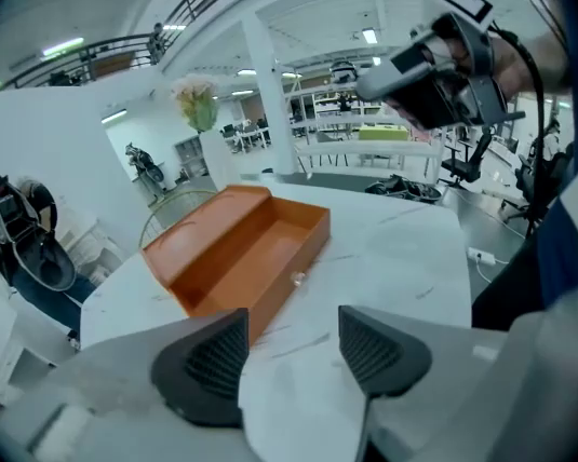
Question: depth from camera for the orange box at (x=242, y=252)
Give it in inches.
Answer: 10.9 in

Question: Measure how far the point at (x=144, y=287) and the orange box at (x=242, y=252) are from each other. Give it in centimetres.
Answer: 23.9 cm

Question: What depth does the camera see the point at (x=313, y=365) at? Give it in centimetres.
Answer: 13.6 cm

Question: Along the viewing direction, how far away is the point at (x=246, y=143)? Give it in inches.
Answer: 204.1 in

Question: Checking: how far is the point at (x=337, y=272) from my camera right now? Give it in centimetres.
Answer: 21.8 cm

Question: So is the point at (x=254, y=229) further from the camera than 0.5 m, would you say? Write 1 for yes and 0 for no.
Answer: 0

